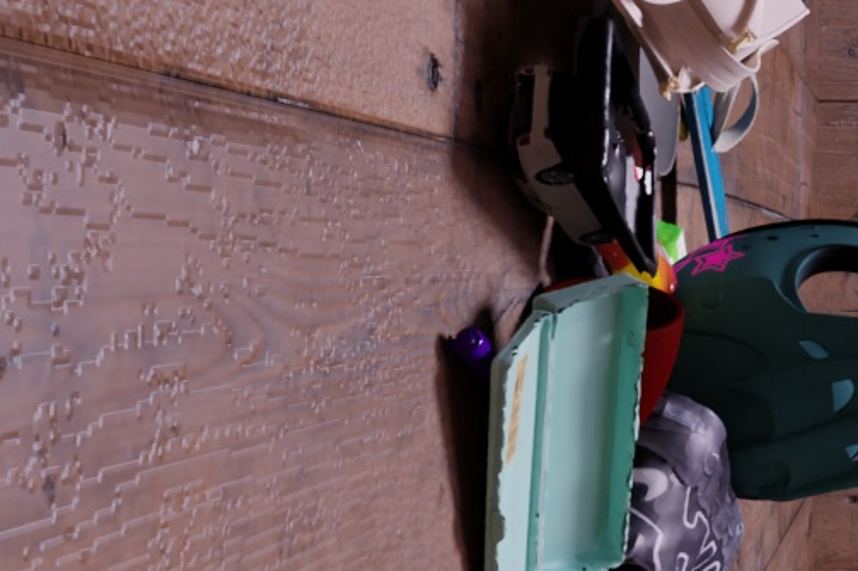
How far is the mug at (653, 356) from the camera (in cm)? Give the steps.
Edge pixels: (553, 284), (650, 418)
Actual span ≈ 10.0 cm
Span in pixels = sqrt((650 - 553)^2 + (418 - 284)^2) = 165 px
Focal length ≈ 1570 px
Depth = focal length * actual span / span in pixels = 1570 * 10.0 / 165 = 95.2 cm
